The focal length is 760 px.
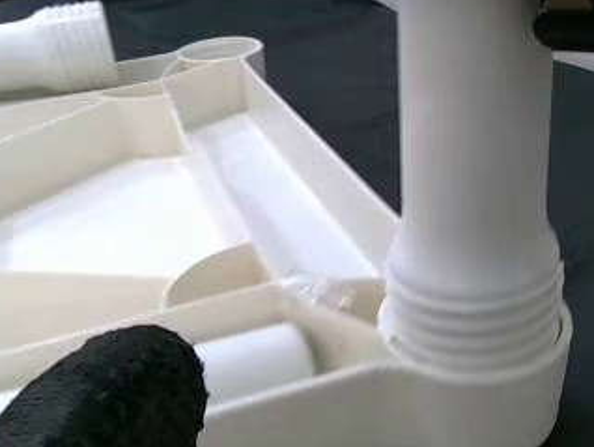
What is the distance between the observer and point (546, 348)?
0.645 feet

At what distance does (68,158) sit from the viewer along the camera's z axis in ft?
1.34

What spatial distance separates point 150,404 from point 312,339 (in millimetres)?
139

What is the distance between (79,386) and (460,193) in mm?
120

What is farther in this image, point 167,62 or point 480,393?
point 167,62

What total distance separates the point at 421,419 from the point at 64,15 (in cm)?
34.5

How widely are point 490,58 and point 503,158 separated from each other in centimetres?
2.5

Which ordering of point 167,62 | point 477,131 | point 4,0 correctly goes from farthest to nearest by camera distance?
point 4,0 > point 167,62 > point 477,131

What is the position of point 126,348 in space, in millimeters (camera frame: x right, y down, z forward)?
(-20, 15, 90)

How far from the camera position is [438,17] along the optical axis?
156 mm

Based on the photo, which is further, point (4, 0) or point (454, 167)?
point (4, 0)

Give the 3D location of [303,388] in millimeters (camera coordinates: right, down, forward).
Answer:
(2, 42, 191)

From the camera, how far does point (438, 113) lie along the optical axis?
17.2 centimetres

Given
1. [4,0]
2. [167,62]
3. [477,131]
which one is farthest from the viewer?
[4,0]

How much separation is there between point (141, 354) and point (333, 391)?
113mm

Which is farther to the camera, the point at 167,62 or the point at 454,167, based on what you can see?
the point at 167,62

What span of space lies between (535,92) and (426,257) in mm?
48

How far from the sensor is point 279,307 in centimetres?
23.0

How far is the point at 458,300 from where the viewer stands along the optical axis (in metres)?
0.19

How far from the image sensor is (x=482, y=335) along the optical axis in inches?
7.47

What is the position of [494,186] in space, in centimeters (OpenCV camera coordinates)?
(4.7, -0.9, 17.8)

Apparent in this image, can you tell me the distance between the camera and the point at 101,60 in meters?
0.46

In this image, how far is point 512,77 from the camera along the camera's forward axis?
163mm
